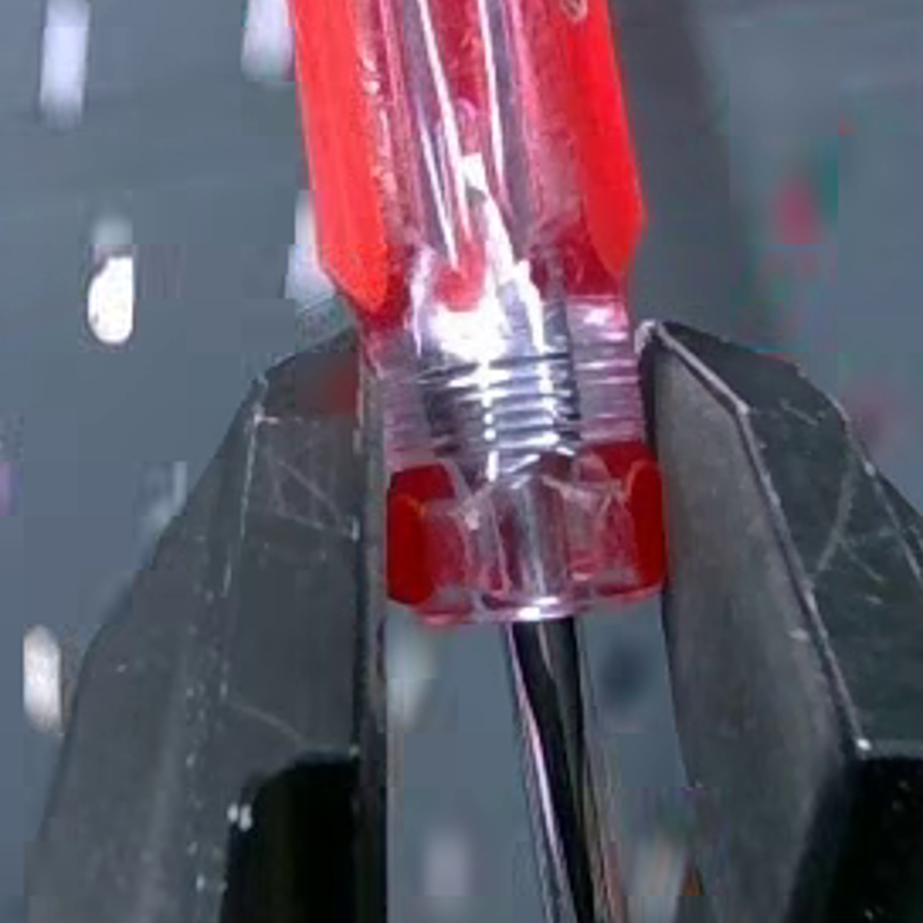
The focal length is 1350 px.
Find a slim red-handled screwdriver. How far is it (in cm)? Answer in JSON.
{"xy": [459, 86], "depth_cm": 9.8}
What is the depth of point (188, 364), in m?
0.146
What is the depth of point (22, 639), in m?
0.162
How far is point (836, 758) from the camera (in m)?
0.062
